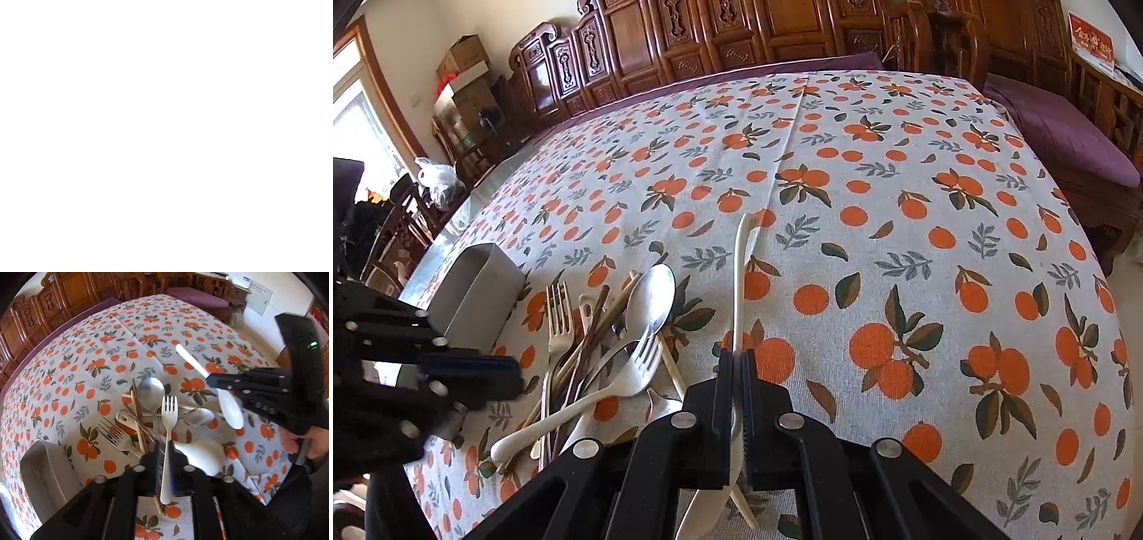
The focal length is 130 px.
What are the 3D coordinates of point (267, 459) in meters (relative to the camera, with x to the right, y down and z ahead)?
(0.192, 0.088, 0.165)

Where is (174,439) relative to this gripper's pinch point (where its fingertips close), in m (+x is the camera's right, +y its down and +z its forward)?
(0.015, 0.005, 0.050)

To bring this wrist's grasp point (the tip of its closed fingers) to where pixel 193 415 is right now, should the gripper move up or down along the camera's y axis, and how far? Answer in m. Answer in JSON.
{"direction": "up", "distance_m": 0.029}

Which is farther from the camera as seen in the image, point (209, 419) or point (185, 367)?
point (185, 367)

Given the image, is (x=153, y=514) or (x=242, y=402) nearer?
(x=242, y=402)

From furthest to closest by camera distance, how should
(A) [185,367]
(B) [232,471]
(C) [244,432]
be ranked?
(A) [185,367] > (C) [244,432] > (B) [232,471]

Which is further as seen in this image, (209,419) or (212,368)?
(212,368)

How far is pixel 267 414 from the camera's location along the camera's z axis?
93 mm

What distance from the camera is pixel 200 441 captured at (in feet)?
0.51

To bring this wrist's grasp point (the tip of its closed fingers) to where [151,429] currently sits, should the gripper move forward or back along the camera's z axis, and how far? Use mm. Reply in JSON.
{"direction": "forward", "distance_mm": 55}

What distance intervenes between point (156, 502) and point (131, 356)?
0.27 m

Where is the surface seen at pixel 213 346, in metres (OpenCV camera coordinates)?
(0.119, -0.160, 0.262)

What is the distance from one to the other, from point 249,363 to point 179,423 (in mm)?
243

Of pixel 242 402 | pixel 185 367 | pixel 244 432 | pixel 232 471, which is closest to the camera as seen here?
pixel 242 402

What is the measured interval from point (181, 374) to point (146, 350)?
0.10 metres

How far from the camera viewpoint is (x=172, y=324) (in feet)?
0.96

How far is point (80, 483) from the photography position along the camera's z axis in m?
0.15

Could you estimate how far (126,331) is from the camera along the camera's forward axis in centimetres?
28.1

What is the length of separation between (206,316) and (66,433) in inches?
20.14

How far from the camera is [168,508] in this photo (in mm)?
143

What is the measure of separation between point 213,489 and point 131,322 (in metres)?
0.41

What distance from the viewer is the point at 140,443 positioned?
17.3 cm

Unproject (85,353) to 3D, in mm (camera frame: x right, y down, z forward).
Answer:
(-202, -151, 253)

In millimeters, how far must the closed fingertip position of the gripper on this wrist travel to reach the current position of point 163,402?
72

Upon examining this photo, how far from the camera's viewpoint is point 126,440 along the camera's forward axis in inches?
7.04

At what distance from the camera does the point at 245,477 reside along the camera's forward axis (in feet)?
0.51

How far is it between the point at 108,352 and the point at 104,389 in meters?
0.11
